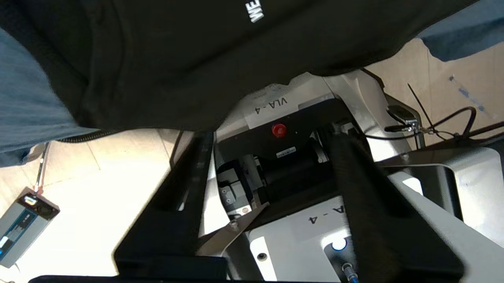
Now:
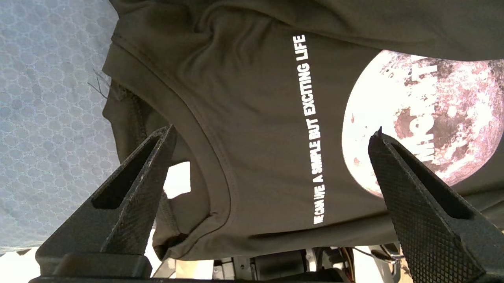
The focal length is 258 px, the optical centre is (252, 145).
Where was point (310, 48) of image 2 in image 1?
out of view
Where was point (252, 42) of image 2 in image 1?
out of view
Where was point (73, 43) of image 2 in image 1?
out of view
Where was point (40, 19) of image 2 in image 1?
out of view
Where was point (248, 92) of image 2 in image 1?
out of view
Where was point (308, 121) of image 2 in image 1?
out of view
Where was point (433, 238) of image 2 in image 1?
on the gripper
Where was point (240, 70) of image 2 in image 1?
out of view
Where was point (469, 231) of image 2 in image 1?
on the gripper
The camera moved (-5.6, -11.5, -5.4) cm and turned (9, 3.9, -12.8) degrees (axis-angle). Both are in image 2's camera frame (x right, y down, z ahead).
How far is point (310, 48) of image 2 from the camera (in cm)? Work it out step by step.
Same point in image 1: out of view, so can't triangulate
Estimated depth ≈ 17.4 cm
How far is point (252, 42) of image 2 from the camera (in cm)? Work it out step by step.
Same point in image 1: out of view, so can't triangulate
Estimated depth ≈ 16.8 cm
